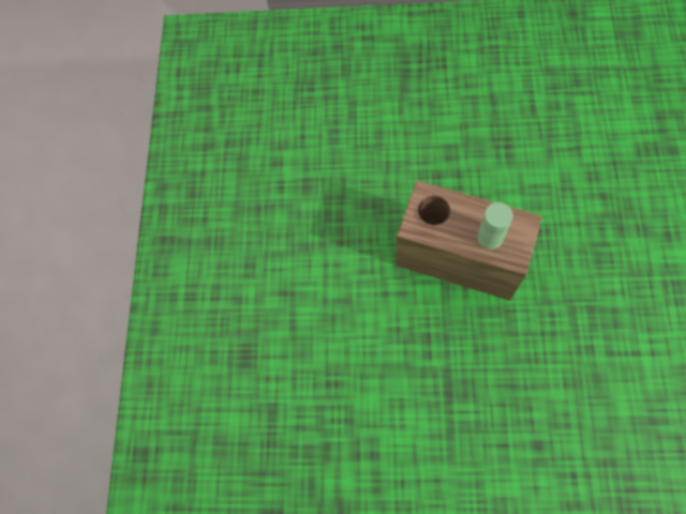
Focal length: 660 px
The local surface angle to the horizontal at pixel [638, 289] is 0°.
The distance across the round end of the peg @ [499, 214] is 12 mm.
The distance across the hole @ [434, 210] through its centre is 16 mm.
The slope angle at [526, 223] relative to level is 0°.
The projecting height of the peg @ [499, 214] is 26 mm.
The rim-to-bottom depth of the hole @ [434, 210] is 29 mm.
